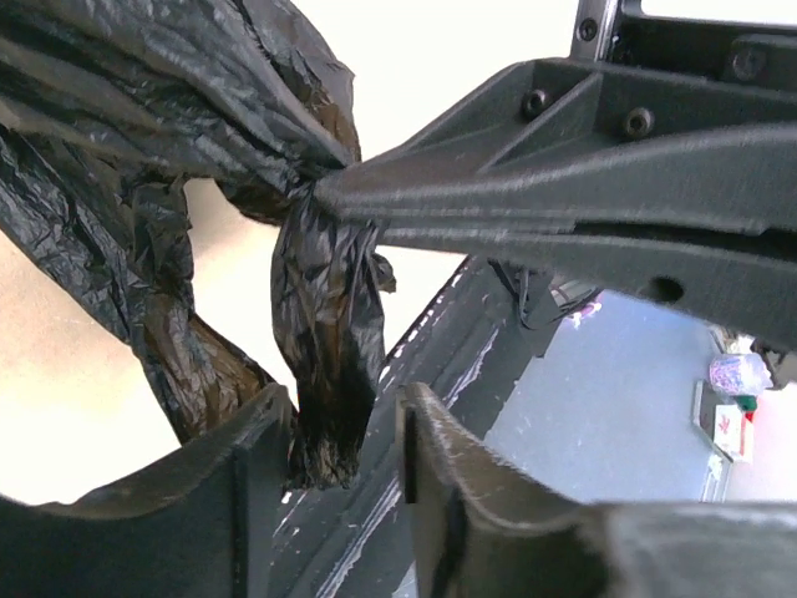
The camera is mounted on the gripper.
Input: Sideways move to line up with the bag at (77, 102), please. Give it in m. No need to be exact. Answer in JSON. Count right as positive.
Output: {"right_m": -0.06}
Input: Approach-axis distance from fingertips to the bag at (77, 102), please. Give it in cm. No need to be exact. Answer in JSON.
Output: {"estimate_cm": 4}
